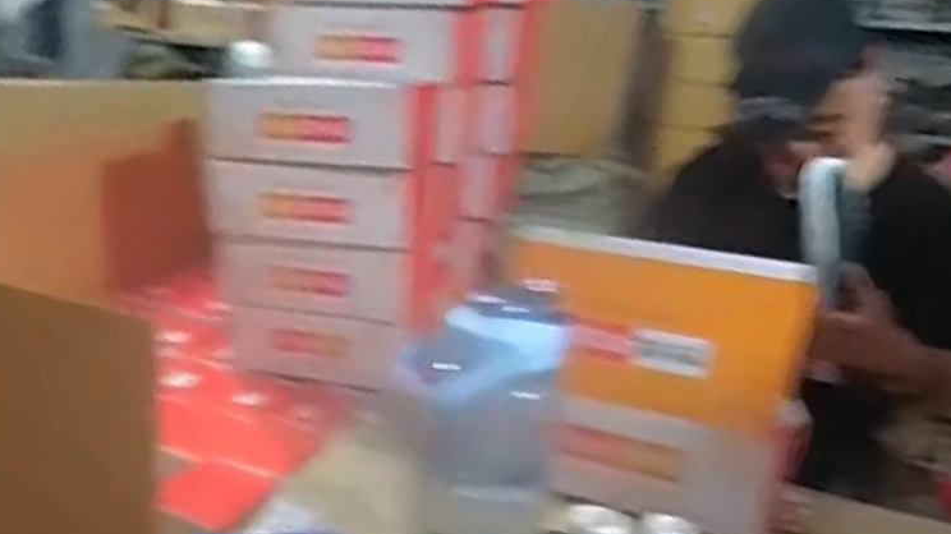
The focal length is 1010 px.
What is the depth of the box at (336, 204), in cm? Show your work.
Edge pixels: (207, 196), (438, 212)
Actual size ≈ 34.3 cm
Size in the image = √((438 − 207)² + (212 − 196)²) = 232 px
Depth = focal length × actual size / size in the image = 1010 × 34.3 / 232 = 149.3 cm
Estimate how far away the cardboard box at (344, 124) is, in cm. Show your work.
Edge pixels: (204, 114), (452, 125)
Actual size ≈ 36.3 cm
Size in the image = √((452 − 204)² + (125 − 114)²) = 248 px
Depth = focal length × actual size / size in the image = 1010 × 36.3 / 248 = 147.8 cm
